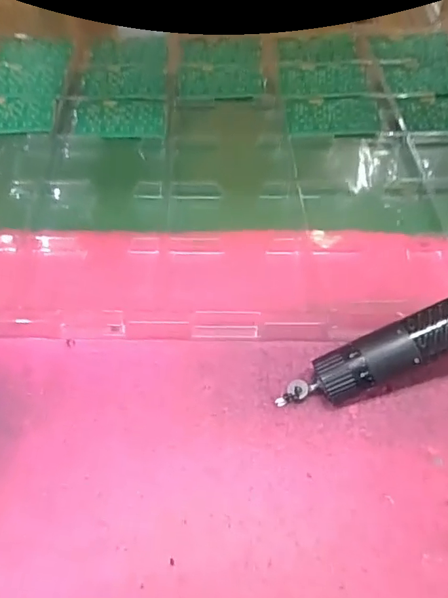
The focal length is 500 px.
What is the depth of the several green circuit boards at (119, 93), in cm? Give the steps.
Opposite edges: (119, 38), (119, 138)
Actual size ≈ 11.2 cm
Size in pixels = 138 - 38 = 100 px
Depth = focal length × actual size / size in pixels = 500 × 11.2 / 100 = 56.0 cm
